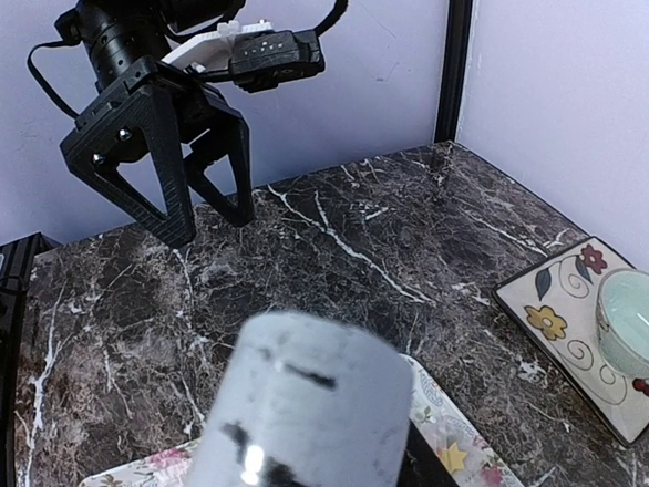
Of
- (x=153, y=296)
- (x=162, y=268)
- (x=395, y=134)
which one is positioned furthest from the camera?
(x=395, y=134)

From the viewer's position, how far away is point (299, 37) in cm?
19.7

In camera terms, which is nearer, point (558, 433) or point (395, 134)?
point (558, 433)

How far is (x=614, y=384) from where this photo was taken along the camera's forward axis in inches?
10.34

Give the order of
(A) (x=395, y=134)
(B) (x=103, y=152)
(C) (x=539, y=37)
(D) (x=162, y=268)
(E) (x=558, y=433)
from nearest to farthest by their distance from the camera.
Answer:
(B) (x=103, y=152) → (E) (x=558, y=433) → (D) (x=162, y=268) → (C) (x=539, y=37) → (A) (x=395, y=134)

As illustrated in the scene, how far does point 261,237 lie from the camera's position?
44.2cm

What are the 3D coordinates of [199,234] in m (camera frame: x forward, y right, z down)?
(0.450, -0.153, -0.011)

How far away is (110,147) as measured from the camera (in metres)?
0.166

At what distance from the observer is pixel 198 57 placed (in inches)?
7.92

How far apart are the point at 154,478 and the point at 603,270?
19.90 inches

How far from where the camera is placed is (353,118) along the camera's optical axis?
0.596m

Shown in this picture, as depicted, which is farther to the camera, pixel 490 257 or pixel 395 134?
pixel 395 134

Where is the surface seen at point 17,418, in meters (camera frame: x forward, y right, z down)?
(0.244, -0.284, 0.163)

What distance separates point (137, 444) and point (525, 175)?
2.063 ft

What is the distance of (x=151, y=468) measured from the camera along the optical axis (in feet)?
0.740

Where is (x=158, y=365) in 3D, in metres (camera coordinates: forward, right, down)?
(0.307, -0.148, 0.110)

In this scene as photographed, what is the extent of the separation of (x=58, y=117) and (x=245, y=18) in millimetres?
276

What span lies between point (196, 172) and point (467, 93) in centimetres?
53.7

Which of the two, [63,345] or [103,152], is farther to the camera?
[63,345]

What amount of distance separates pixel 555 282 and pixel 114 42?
0.455 metres

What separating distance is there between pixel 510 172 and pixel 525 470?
0.490 meters

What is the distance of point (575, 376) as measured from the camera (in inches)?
10.53

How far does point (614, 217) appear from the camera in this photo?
1.373ft
